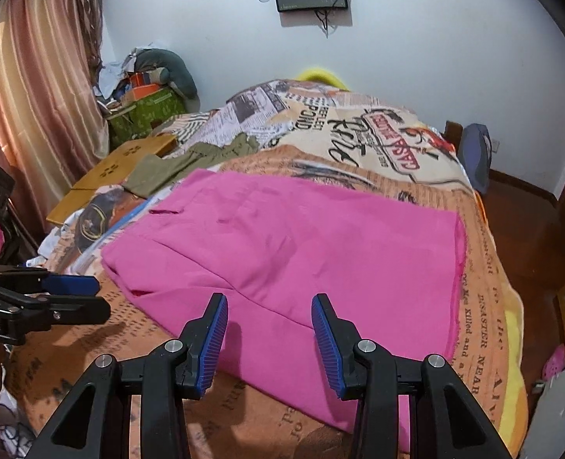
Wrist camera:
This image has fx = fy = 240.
### How much distance separates the camera from the pants at (294,249) (centimeters)? A rough figure will do.
21 centimetres

### How much distance separates the camera from the spot at pixel (261,330) (centimeters)? A rough figure will do.
14 centimetres

### How much distance separates the camera from the spot at pixel (395,210) (centimeters)? A rough figure will do.
27 centimetres

### How much distance separates the camera from the spot at pixel (436,206) (centimeters)? A rough figure will do.
29 centimetres

### How much distance separates the camera from the spot at pixel (417,97) (centimeters)? A rough figure will do.
114 centimetres

### How much distance separates the camera from the spot at pixel (463,285) (centimeters)? A rough figure will do.
20 centimetres

